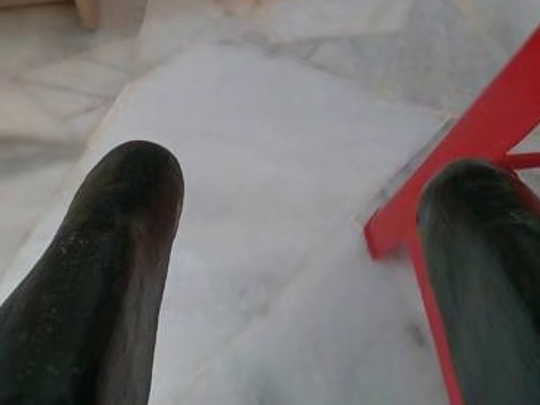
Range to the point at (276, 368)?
Around 60.9 centimetres
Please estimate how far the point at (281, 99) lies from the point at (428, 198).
Around 66.8 centimetres
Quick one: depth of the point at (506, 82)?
Around 38.6 centimetres
